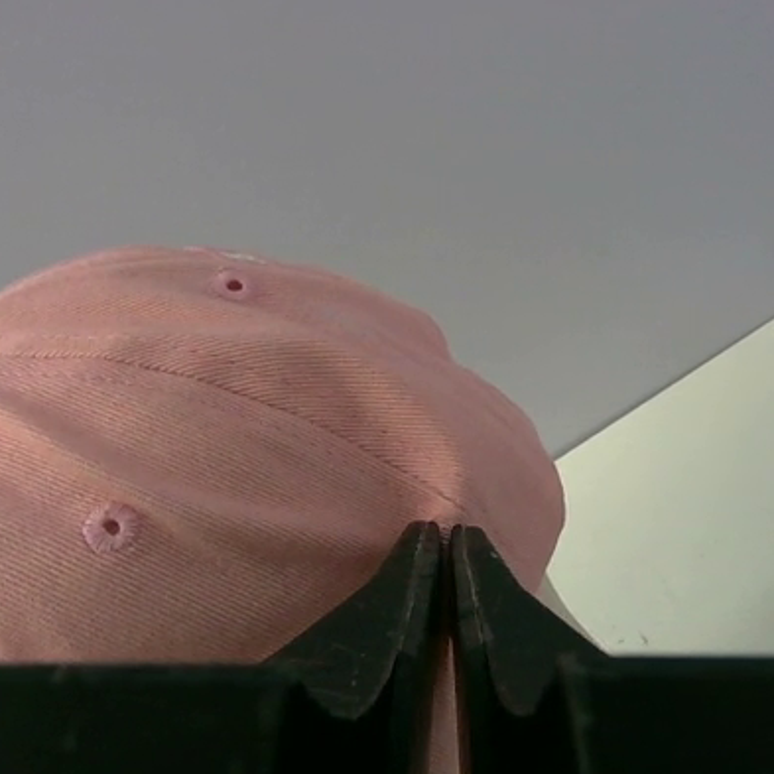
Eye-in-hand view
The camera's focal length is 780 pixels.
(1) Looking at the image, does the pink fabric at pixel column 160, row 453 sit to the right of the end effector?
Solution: Nope.
